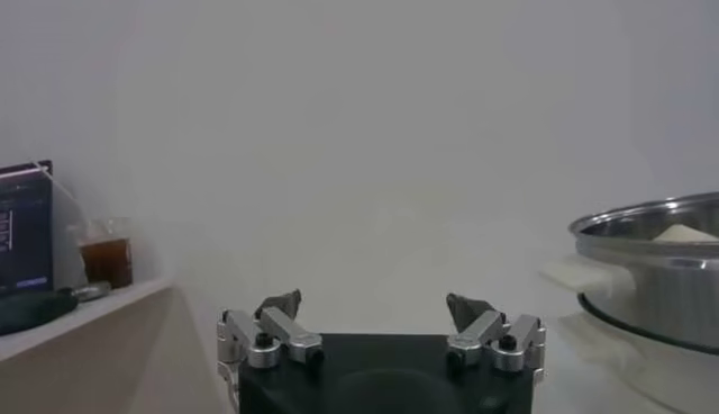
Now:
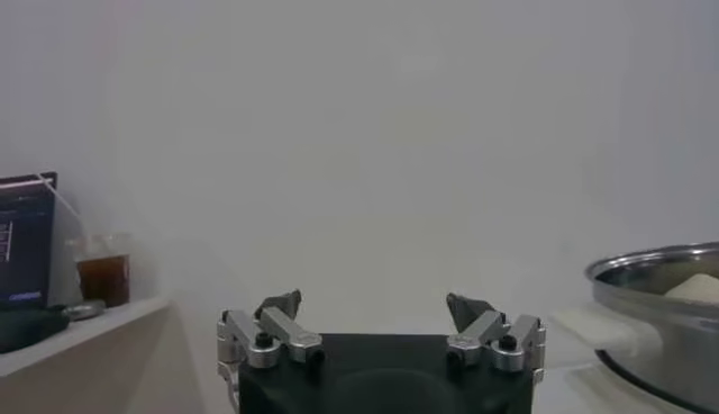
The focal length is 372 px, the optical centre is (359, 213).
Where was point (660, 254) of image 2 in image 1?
[638, 210]
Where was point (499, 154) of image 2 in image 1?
[488, 123]
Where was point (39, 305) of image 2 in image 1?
[46, 288]
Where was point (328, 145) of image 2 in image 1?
[320, 121]
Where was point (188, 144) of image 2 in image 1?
[180, 126]
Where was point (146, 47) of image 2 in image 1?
[132, 30]
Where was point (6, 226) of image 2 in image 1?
[6, 215]
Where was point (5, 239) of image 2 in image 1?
[6, 228]
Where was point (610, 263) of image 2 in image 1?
[593, 220]
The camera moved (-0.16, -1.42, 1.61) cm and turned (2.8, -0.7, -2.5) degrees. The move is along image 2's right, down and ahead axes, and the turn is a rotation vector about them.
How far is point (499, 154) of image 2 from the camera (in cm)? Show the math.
In image 1: (488, 123)
Lens distortion: small
With the camera's turn undone = (488, 123) rotated by (-2.8, 0.7, 2.5) degrees = (495, 147)
Parallax in y = 147 - 154 = -7 px, too small to triangulate
Depth by eye ≈ 63.1 cm
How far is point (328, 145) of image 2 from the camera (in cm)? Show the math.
In image 1: (320, 121)
Lens distortion: small
With the camera's turn undone = (320, 121) rotated by (-2.8, 0.7, 2.5) degrees = (329, 139)
Parallax in y = 139 - 145 = -6 px, too small to triangulate
Depth by eye ≈ 65.4 cm
